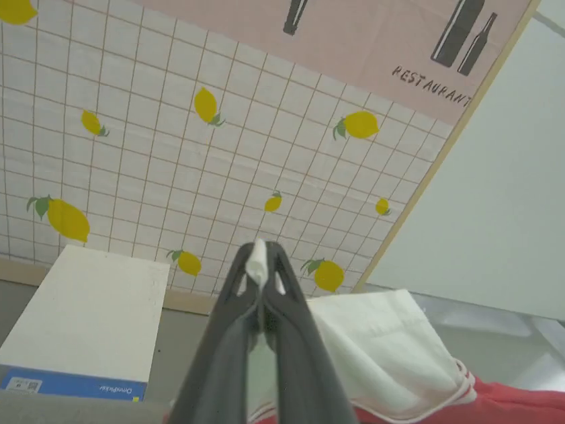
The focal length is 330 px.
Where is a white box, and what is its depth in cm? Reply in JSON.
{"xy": [88, 316], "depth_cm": 57.4}
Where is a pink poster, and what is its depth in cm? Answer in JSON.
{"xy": [389, 39], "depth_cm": 54.0}
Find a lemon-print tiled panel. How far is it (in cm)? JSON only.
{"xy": [121, 155], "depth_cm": 60.3}
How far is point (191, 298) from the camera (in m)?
0.813
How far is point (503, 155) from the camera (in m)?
0.870
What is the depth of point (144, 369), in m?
0.526
